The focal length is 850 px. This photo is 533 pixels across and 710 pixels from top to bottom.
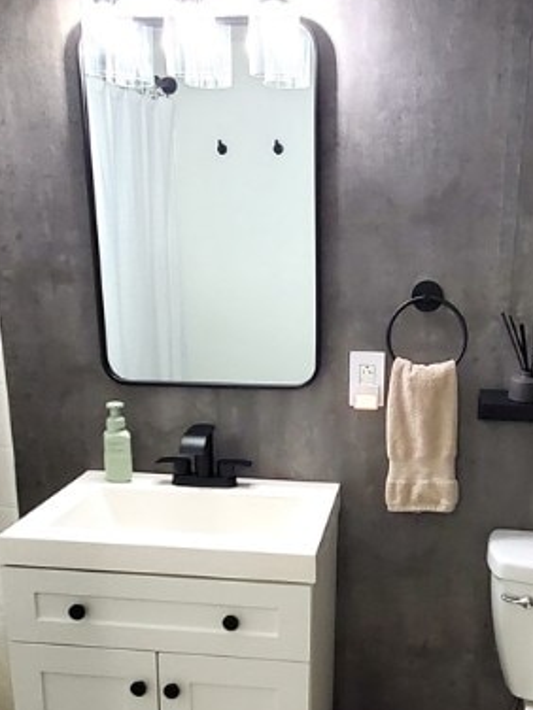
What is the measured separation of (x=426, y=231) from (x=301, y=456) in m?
0.61

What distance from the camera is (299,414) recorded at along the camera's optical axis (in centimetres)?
209

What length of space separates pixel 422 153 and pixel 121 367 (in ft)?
2.89

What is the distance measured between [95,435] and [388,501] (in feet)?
2.54

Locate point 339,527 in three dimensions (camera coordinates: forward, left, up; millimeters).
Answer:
(2096, -183, -436)

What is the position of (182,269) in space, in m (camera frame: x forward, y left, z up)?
(2.12, 0.19, 0.19)

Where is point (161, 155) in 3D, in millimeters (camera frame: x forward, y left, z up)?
(2092, 232, 444)

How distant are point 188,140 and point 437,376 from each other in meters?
0.78

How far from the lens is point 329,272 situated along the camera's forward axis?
80.0 inches

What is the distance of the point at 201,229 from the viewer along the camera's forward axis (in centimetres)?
209

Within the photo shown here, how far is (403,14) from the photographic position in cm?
192

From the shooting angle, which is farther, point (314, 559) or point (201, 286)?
point (201, 286)

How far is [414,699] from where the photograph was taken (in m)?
2.13

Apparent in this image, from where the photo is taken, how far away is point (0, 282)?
2.21 metres

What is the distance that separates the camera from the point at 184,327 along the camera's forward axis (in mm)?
2138

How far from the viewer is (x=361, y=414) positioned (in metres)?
2.06

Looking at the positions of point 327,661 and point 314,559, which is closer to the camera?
point 314,559

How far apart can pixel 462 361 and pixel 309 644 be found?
2.51ft

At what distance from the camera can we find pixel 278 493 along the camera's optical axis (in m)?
2.01

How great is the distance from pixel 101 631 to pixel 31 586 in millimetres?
169

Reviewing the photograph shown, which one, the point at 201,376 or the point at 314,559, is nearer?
the point at 314,559
